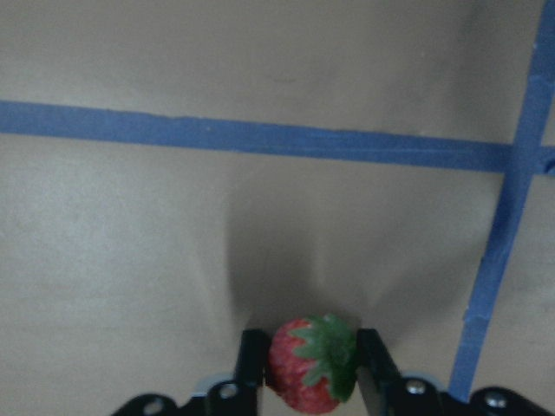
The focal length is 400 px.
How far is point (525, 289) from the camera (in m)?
0.153
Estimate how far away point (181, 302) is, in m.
0.145
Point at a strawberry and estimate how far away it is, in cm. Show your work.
Pixel: (313, 350)
Endpoints: (269, 364), (355, 364)
Span in the image = 355 - 269 = 86 px
True span: about 2.9 cm
Distance from the camera = focal length * true span / span in the image = 400 * 2.9 / 86 = 13.5 cm
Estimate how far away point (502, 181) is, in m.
0.140
